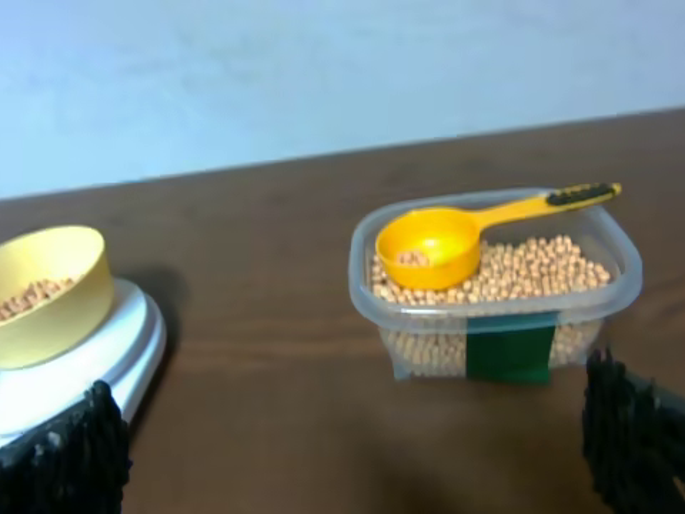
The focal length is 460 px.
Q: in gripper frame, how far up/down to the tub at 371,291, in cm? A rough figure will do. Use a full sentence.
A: The TCP, moving up or down in the tool frame to center on the tub at 371,291, needs to go 6 cm down.
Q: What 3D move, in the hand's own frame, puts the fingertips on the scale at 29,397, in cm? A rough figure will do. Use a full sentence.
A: The TCP reaches the scale at 29,397 after a tool-frame translation of 19 cm to the left, 12 cm down and 15 cm forward.
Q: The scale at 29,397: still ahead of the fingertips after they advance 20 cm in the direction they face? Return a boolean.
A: False
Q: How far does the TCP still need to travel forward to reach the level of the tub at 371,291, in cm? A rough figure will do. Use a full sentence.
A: The remaining forward travel before the fingers are even with the tub at 371,291 is 17 cm.
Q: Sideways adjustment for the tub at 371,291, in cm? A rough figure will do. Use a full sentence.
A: Laterally, the tub at 371,291 lies away from the gripper tips by 2 cm to the right.
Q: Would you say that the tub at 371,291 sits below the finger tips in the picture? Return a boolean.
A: False.
